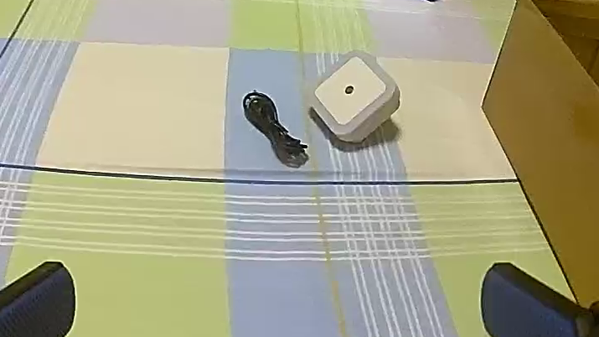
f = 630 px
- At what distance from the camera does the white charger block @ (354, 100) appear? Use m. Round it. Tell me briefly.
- The camera is 0.50 m from the white charger block @ (354, 100).
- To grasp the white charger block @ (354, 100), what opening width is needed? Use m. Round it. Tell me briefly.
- About 0.07 m.
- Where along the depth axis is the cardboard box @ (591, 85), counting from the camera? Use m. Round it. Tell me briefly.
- I'd say 0.39 m.
